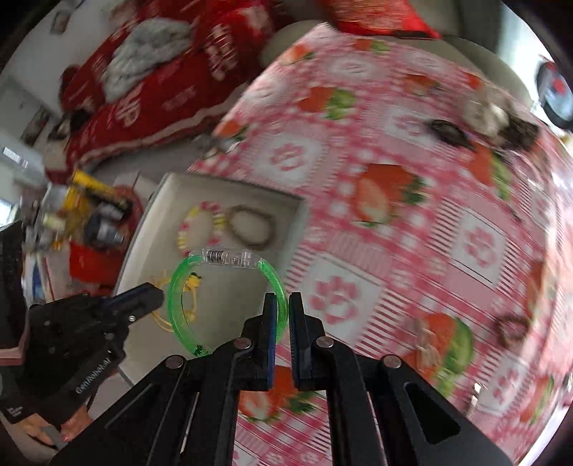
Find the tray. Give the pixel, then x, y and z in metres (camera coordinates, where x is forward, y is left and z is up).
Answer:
(150, 229), at (0.277, 0.186, 0.021)

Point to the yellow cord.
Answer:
(192, 283)

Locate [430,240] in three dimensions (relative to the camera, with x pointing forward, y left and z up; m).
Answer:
(0.186, -0.152, 0.004)

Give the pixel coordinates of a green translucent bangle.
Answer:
[179, 308]

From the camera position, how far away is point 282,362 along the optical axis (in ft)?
0.643

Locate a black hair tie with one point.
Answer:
[446, 131]

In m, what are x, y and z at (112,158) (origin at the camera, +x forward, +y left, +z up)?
(1.424, 1.493, 0.766)

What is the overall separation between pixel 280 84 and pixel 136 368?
0.519 m

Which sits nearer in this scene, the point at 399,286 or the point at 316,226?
the point at 399,286

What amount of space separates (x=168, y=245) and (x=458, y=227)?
1.166ft

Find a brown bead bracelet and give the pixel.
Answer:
(512,328)

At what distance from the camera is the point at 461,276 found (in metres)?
0.166

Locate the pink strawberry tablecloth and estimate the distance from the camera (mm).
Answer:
(412, 222), 197 mm

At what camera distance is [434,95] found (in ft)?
0.746

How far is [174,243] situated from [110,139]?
59.18 inches

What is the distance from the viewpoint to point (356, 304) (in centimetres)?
19.3

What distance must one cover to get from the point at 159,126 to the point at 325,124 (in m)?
1.176

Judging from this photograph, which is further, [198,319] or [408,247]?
[198,319]

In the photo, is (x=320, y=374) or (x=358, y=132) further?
(x=358, y=132)

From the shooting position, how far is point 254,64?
0.651 meters

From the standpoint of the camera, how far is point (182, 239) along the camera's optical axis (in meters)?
0.257

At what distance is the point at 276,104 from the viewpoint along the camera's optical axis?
0.986ft

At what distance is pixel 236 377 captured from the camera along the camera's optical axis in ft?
0.200
